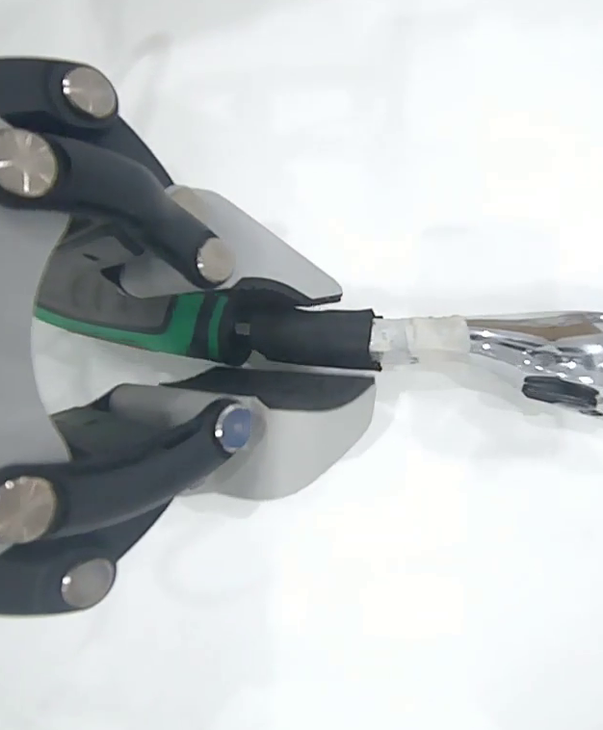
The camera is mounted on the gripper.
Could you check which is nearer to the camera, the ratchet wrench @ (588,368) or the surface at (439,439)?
ratchet wrench @ (588,368)

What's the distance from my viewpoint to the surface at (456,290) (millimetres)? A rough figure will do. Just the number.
136

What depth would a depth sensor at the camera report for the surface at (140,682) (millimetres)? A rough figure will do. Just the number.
139

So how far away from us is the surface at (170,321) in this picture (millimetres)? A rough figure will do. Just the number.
115

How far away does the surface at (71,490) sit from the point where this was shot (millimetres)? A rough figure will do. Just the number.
66

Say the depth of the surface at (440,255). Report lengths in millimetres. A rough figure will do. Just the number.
139

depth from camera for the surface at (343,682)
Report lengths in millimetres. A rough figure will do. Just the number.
124

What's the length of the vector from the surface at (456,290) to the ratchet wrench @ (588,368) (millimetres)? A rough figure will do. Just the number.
53

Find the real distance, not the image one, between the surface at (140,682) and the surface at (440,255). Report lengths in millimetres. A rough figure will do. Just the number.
154

